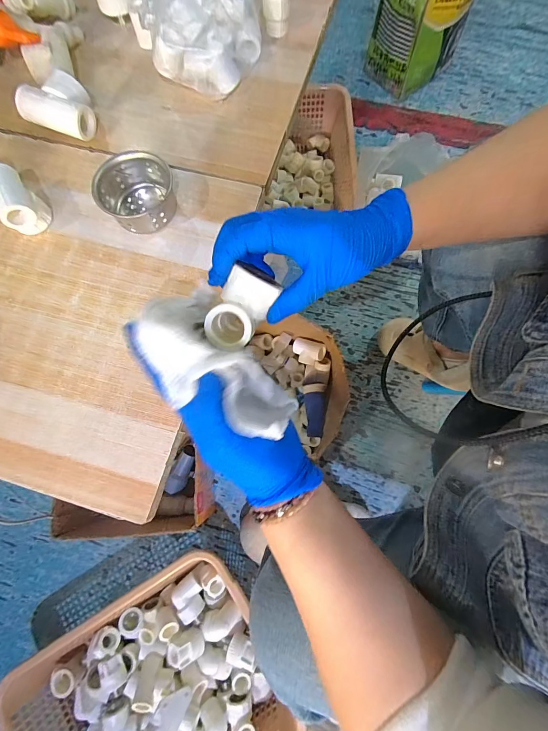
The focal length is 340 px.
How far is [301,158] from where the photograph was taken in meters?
0.87

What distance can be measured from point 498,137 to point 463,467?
0.877 feet

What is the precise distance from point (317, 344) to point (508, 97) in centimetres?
95.3

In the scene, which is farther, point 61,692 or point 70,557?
point 70,557

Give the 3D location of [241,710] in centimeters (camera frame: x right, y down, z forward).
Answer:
(-5.6, 59.1, 57.8)

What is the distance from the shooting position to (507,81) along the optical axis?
37.89 inches

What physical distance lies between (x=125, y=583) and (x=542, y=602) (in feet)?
2.51

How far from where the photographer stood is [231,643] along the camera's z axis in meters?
0.60

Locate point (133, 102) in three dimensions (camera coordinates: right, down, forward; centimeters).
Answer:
(-16.9, -31.5, 40.3)

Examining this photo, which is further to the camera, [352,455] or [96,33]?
[352,455]

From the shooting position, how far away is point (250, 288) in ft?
0.77

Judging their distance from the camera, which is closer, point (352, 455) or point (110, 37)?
point (110, 37)

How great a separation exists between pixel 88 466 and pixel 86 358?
9.8cm

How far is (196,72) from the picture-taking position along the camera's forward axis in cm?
37.9

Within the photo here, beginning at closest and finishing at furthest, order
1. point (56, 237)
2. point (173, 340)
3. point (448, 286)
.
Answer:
point (173, 340) → point (56, 237) → point (448, 286)

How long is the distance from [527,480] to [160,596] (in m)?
0.70

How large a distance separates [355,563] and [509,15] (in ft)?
5.30

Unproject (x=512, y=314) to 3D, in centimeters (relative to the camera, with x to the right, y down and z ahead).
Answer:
(22.4, -4.8, 31.7)

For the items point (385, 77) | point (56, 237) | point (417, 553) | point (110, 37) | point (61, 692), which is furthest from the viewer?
point (385, 77)

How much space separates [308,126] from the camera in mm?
910

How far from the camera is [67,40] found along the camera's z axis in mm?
407

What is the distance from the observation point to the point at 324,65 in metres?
1.05

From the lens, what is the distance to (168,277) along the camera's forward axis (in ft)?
1.10
